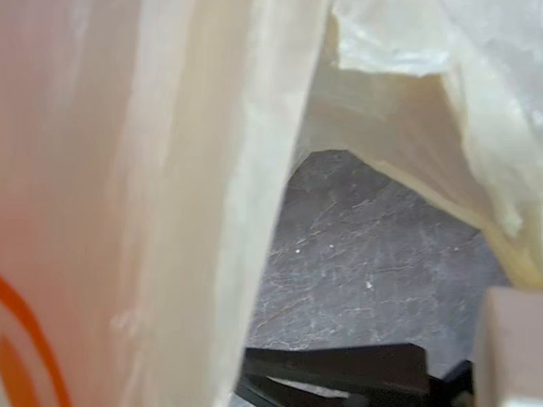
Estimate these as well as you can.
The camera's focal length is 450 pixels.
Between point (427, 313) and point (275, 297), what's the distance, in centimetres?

20.1

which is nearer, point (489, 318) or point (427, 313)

point (489, 318)

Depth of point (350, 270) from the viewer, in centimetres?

45.5

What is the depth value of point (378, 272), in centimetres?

48.0

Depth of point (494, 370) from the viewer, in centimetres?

11.7

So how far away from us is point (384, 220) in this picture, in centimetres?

47.9

